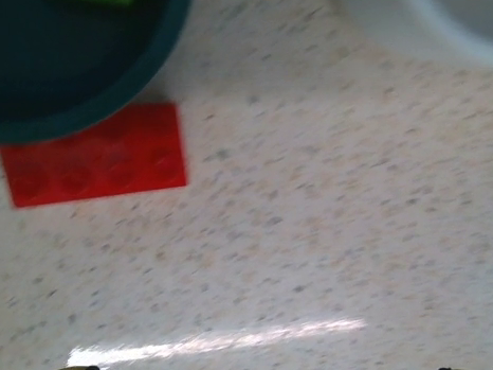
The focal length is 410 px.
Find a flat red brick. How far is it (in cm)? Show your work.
Position in the image: (93, 171)
Edges: (3, 166), (182, 142)
Apparent size = √((182 - 3)² + (166 - 142)²) = 181 px
Physical size ≈ 6.2 cm
Distance from the camera = focal length × physical size / apparent size = 410 × 6.2 / 181 = 14.0 cm
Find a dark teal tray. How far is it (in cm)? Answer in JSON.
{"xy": [30, 69], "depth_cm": 14.8}
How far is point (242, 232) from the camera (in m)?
0.188
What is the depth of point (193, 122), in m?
0.171
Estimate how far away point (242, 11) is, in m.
0.165
